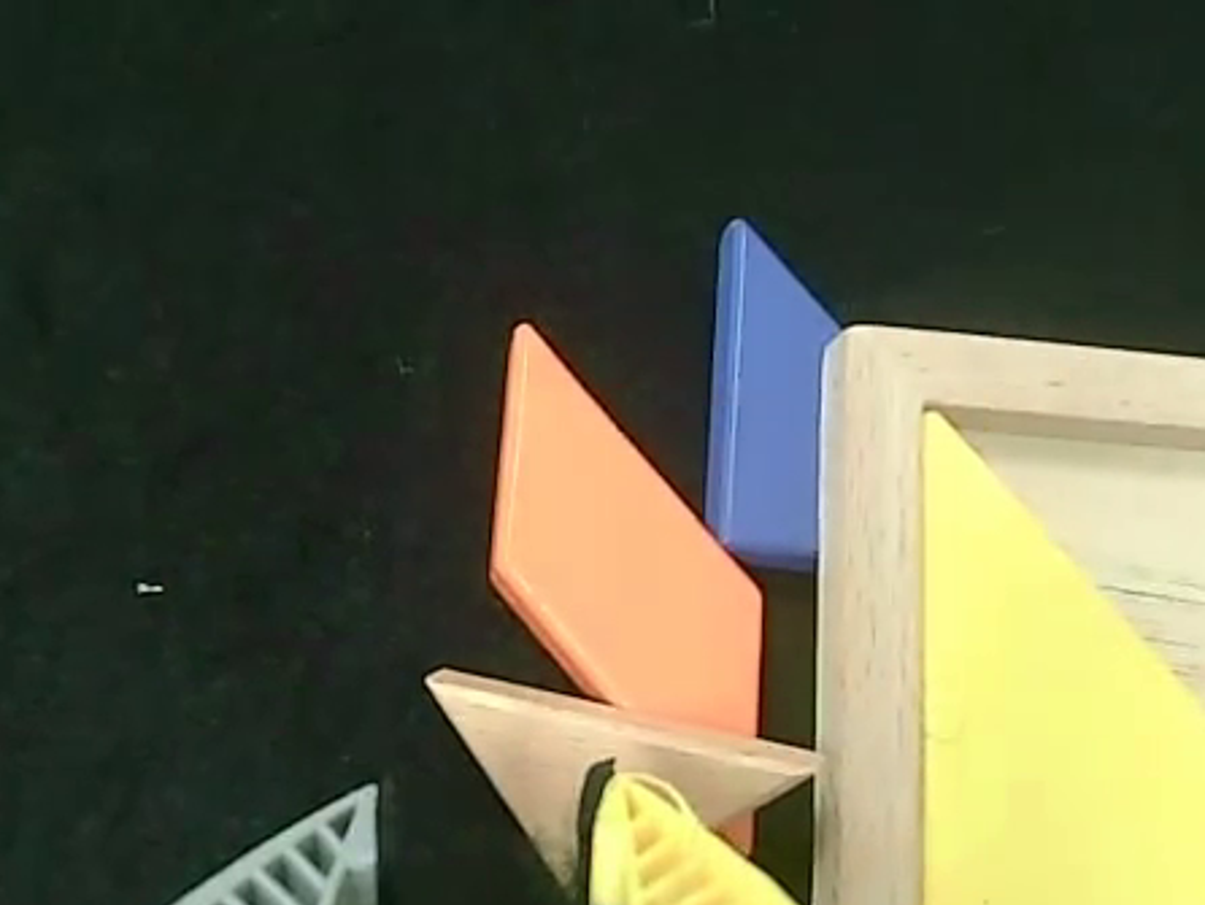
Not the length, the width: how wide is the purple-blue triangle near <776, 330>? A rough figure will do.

15 millimeters

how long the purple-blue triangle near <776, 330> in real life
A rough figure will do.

44 millimeters

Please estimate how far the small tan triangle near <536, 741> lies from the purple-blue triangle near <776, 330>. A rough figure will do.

67 millimeters

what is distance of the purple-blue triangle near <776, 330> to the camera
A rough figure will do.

169 millimeters

